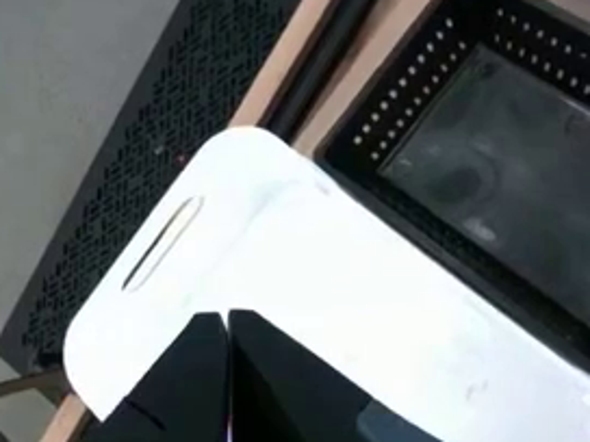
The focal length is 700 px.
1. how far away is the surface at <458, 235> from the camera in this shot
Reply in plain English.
The surface at <458, 235> has a depth from the camera of 38.3cm.
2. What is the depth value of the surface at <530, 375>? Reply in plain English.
The z-distance from the camera to the surface at <530, 375> is 27.7cm.
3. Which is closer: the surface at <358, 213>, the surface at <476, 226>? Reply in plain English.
Between the surface at <476, 226> and the surface at <358, 213>, the nearer to the camera turns out to be the surface at <358, 213>.
